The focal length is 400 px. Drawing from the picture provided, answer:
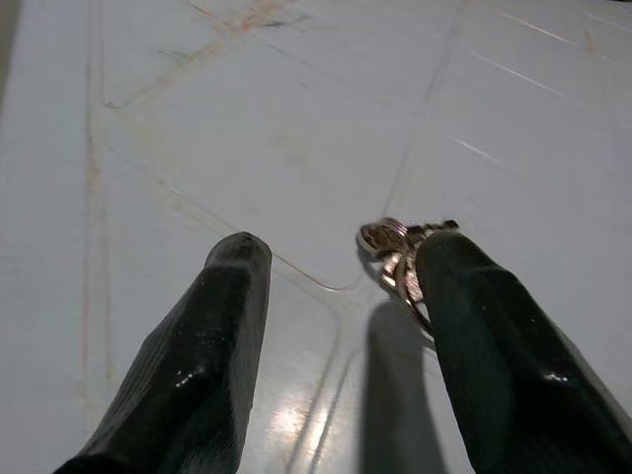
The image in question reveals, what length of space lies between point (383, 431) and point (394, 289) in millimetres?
42

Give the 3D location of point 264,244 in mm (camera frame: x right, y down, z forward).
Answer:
(-16, 4, 116)

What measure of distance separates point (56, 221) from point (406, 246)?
104mm

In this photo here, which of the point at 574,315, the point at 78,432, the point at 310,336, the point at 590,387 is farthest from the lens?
the point at 574,315

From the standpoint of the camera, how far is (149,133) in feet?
0.458

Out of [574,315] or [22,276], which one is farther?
[574,315]

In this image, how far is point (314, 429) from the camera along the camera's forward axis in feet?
0.304

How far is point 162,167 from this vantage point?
13.1 centimetres

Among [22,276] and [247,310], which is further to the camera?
[22,276]

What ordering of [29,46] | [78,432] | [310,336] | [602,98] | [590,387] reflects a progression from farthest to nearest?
[602,98], [29,46], [310,336], [78,432], [590,387]

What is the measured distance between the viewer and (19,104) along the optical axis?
0.135 metres

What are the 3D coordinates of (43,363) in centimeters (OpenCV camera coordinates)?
(-6.1, 3.0, 8.8)

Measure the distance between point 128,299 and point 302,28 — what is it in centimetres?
17.5

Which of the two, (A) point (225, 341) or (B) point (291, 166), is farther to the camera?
(B) point (291, 166)

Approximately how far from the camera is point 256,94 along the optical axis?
0.168 meters

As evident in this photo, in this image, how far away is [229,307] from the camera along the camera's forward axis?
0.221ft

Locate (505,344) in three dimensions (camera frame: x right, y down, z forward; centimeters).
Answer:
(2.9, 1.8, 6.2)

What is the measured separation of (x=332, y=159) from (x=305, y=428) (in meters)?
0.096

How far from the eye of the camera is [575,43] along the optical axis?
303 millimetres

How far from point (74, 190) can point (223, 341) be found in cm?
8.6

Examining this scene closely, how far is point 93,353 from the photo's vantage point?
92 mm

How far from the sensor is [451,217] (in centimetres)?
14.7

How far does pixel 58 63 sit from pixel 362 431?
0.167 m
